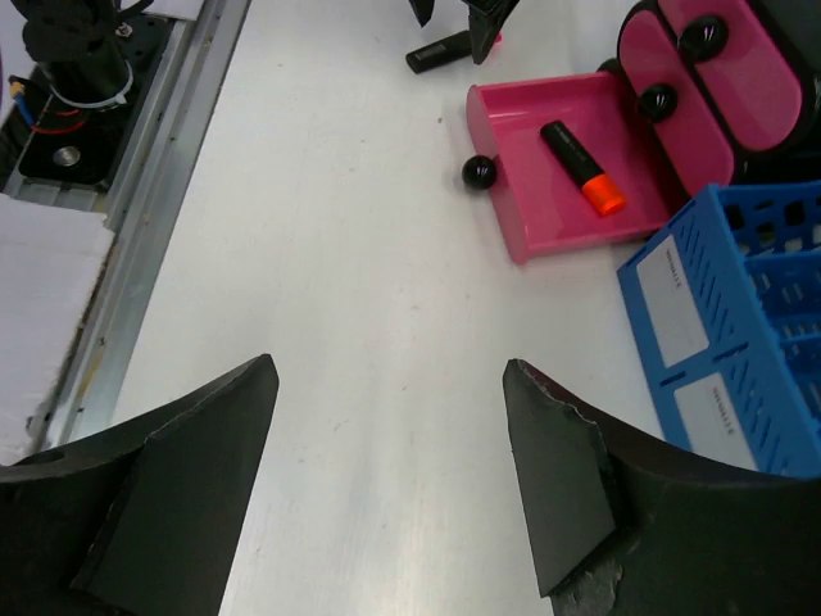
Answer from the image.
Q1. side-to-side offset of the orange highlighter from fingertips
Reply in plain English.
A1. From here, 17.2 centimeters to the right.

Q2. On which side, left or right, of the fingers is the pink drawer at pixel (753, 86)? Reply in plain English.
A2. From what I can see, right.

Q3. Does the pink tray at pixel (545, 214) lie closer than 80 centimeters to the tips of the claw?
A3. Yes

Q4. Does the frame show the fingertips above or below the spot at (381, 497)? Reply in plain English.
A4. In the frame, the fingertips are above the spot at (381, 497).

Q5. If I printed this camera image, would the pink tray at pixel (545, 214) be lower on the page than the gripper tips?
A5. No.

